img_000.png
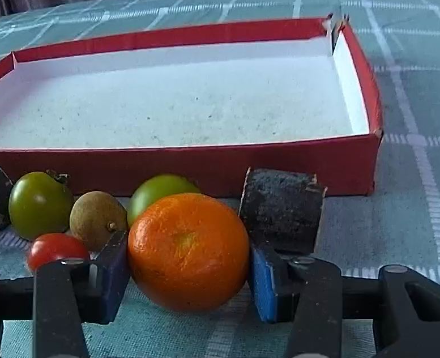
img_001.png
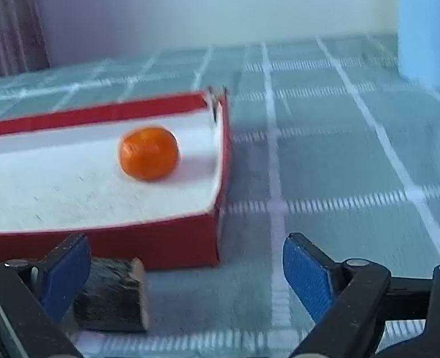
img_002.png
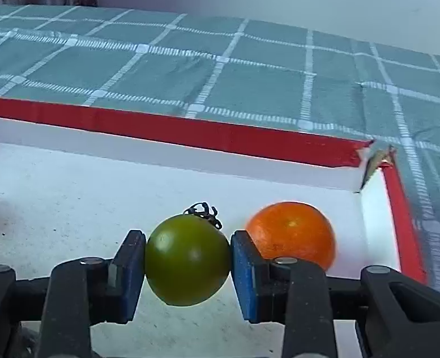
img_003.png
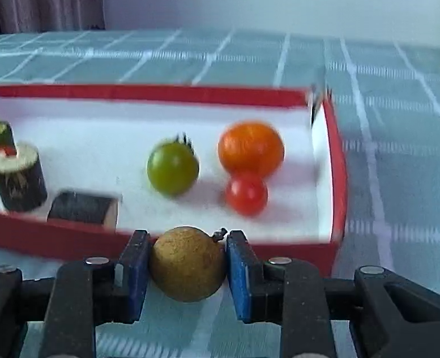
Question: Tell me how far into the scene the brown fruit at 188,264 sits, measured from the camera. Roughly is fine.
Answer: Close to 13 centimeters.

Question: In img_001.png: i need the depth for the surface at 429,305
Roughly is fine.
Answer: Estimated at 8 centimeters.

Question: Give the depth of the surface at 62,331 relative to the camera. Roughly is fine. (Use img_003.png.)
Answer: The camera is 7 centimeters from the surface at 62,331.

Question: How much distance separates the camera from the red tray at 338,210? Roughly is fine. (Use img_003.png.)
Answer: 22 centimeters from the camera.

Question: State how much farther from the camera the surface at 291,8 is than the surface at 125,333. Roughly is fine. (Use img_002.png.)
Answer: It's 85 centimeters deeper.

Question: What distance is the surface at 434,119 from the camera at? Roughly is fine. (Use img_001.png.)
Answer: The surface at 434,119 sits about 34 centimeters away.

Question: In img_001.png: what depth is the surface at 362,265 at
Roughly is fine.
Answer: I'd say 10 centimeters.

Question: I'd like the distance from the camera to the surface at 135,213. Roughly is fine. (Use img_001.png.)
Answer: Its depth is about 28 centimeters.

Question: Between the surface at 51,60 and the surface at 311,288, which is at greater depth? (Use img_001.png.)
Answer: It's the surface at 51,60.

